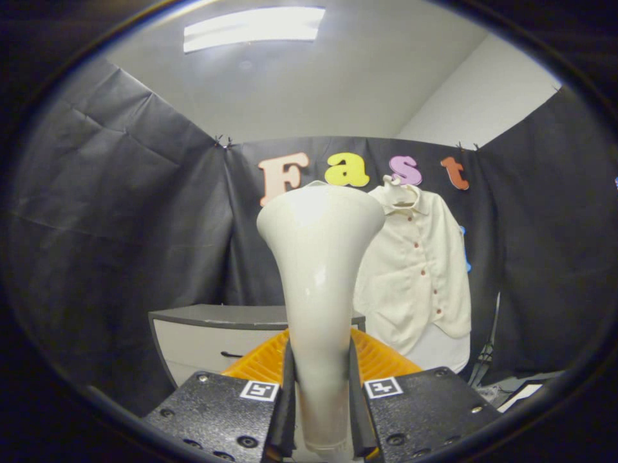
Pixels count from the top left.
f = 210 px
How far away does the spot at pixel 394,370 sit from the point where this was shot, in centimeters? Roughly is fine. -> 7
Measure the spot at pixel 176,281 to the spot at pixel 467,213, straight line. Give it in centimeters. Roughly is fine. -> 153
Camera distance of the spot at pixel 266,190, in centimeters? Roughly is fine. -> 91
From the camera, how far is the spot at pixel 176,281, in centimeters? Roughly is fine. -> 59
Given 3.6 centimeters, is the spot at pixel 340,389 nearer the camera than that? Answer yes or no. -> no
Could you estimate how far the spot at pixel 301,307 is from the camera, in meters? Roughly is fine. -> 0.10
